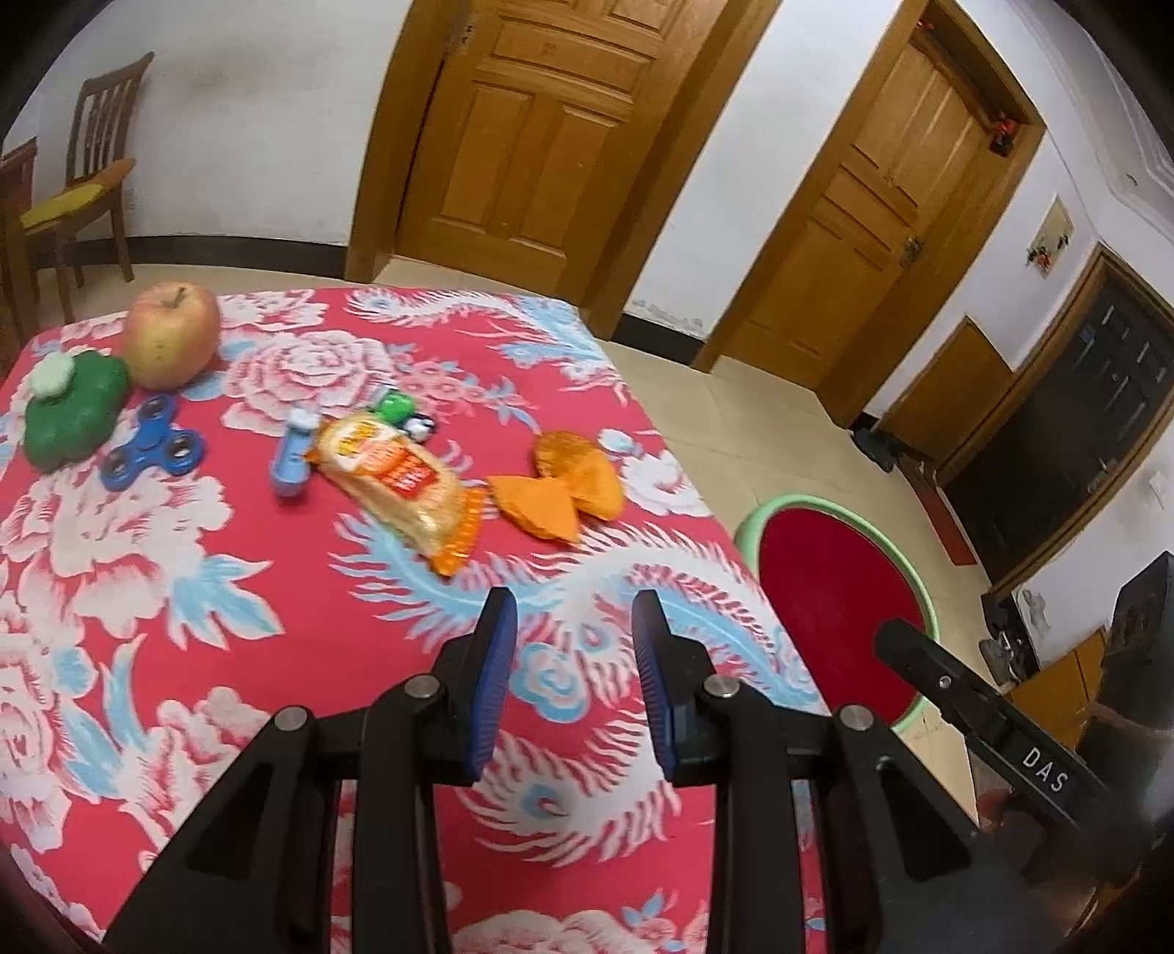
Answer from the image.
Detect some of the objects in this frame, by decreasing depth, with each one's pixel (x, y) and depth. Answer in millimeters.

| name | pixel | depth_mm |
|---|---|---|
| brown wooden door | [797, 257] | 1532 |
| orange pumpkin piece | [555, 452] | 248 |
| orange pumpkin piece | [596, 489] | 238 |
| orange pumpkin piece | [544, 508] | 226 |
| packaged bread snack | [406, 487] | 196 |
| small blue toy | [290, 470] | 185 |

